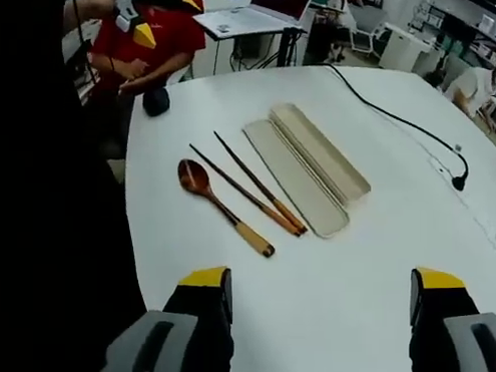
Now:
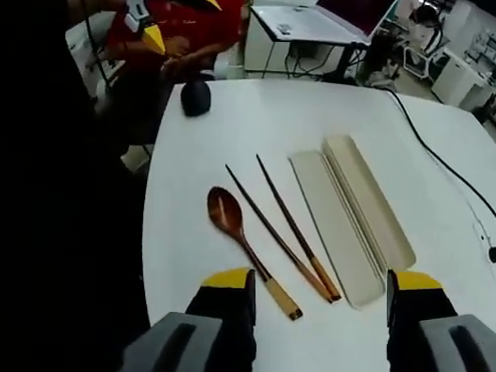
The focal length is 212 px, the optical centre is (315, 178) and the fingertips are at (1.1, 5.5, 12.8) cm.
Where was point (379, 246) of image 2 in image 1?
[335, 183]
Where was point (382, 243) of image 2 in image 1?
[337, 180]
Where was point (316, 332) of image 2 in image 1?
[289, 265]
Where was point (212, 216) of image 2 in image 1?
[183, 182]
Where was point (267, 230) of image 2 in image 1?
[231, 184]
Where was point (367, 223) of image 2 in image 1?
[318, 165]
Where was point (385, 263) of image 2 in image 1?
[343, 196]
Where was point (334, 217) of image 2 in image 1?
[288, 166]
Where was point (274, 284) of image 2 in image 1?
[243, 226]
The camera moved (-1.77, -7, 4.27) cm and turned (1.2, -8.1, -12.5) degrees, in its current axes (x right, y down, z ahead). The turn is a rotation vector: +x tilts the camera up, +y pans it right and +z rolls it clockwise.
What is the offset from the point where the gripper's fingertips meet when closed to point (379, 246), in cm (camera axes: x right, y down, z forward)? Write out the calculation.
Same point in image 1: (335, 183)
Lens distortion: too large to triangulate
Depth by eye: about 26.5 cm
Right of the camera: about 8.5 cm
Down from the camera: about 9.1 cm
Offset = (right, down, depth) - fingertips = (8.5, 9.1, 26.5) - (1.1, 5.5, 12.8) = (7.4, 3.6, 13.7) cm
If I closed now, would that point be between the fingertips? no
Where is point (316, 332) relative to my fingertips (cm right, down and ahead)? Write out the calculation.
Same point in image 1: (289, 265)
Lens distortion: too large to triangulate
Depth by eye: about 19.4 cm
Right of the camera: about 0.1 cm
Down from the camera: about 17.5 cm
Offset = (right, down, depth) - fingertips = (0.1, 17.5, 19.4) - (1.1, 5.5, 12.8) = (-1.0, 12.0, 6.6) cm
If I closed now, would that point be between the fingertips? no
